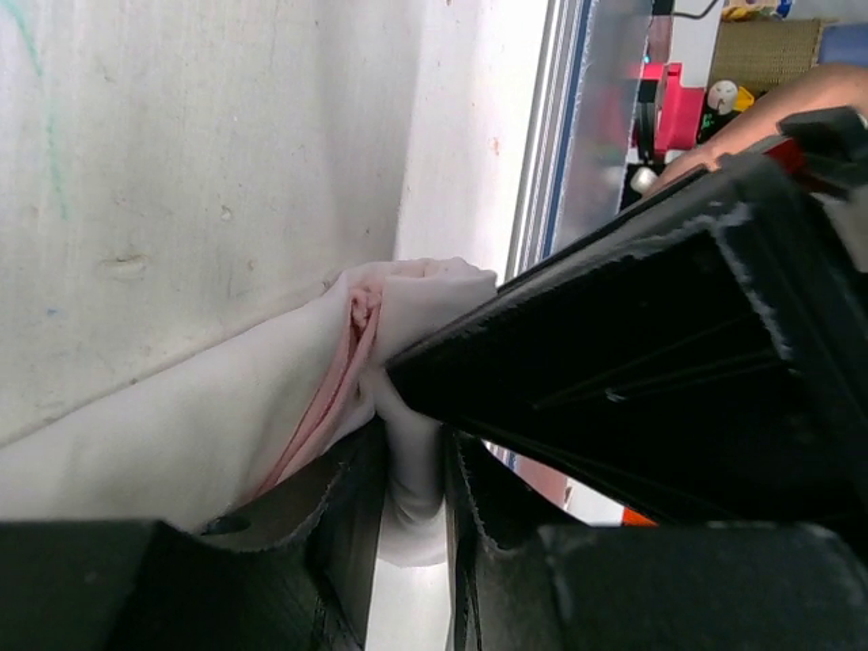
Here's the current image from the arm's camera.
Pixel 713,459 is 8.3cm above the tabletop.
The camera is 6.7cm above the tabletop.
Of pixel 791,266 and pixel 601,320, pixel 601,320 is lower.
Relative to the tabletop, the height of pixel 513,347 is 4.5cm.
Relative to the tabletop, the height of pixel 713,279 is 7.5cm.
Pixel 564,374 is 5.5cm above the tabletop.
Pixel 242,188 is 0.0cm above the tabletop.
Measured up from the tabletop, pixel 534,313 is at 4.8cm.
